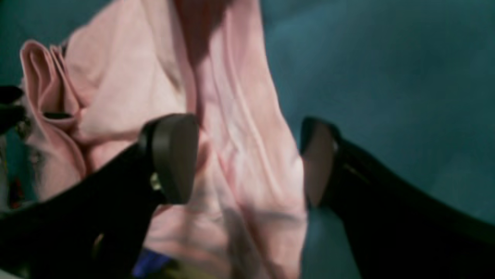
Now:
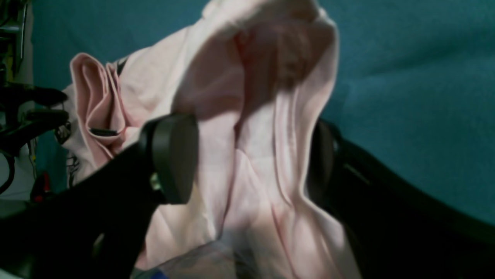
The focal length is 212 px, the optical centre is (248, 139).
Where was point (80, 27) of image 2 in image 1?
[20, 11]
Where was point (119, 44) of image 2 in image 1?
[64, 26]
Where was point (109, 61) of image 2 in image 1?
[52, 44]
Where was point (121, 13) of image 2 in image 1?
out of view
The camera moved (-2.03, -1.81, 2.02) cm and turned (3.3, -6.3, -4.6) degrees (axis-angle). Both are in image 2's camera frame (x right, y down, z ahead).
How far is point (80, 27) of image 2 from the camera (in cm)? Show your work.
Match in image 1: (20, 11)
Lens distortion: too large to triangulate
Estimated depth ≈ 29.0 cm
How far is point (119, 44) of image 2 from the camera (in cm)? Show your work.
Match in image 1: (64, 26)
Lens distortion: small
Without the rotation = (64, 26) rotated by (-3.3, 6.3, 4.6) degrees = (114, 37)
Disparity in y = 37 - 44 = -7 px, too small to triangulate
Estimated depth ≈ 22.8 cm
